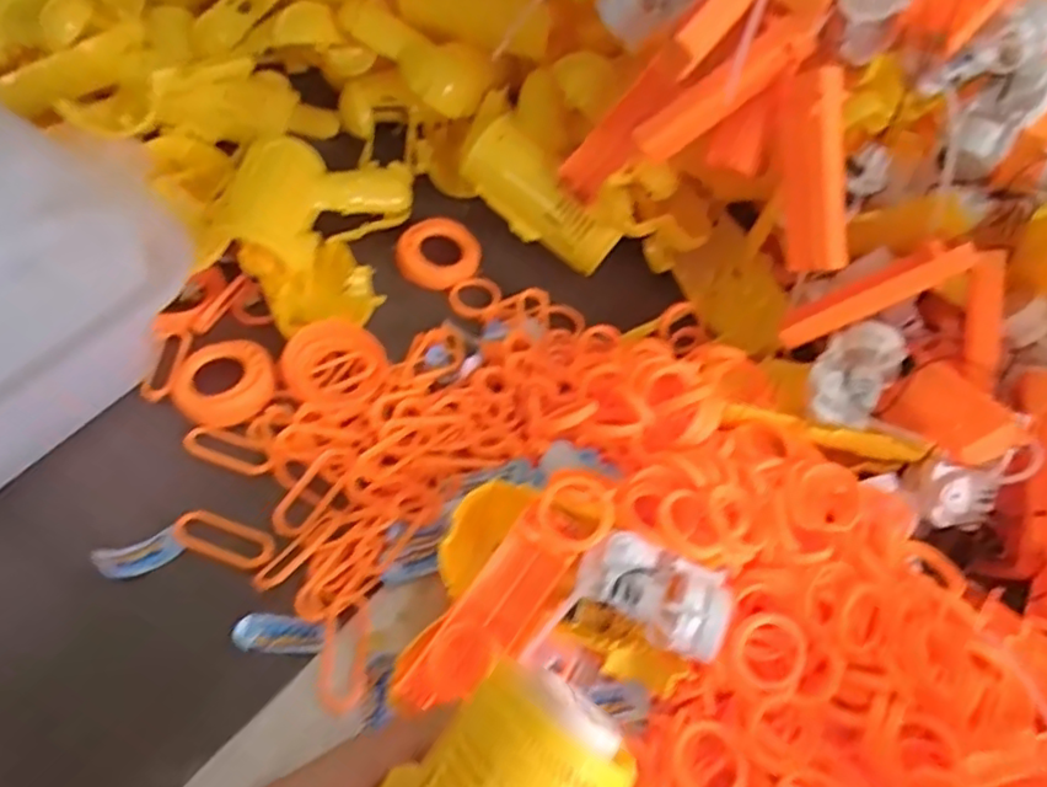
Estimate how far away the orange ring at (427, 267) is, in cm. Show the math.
Endpoints: (394, 254), (481, 254)
Actual size ≈ 6.2 cm
Size in pixels = 481 - 394 = 87 px
Focal length ≈ 710 px
Distance from the camera = focal length × actual size / size in pixels = 710 × 6.2 / 87 = 50.6 cm
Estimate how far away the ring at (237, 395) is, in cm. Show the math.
Endpoints: (171, 388), (275, 388)
Actual size ≈ 6.3 cm
Size in pixels = 275 - 171 = 104 px
Distance from the camera = focal length × actual size / size in pixels = 710 × 6.3 / 104 = 43.0 cm
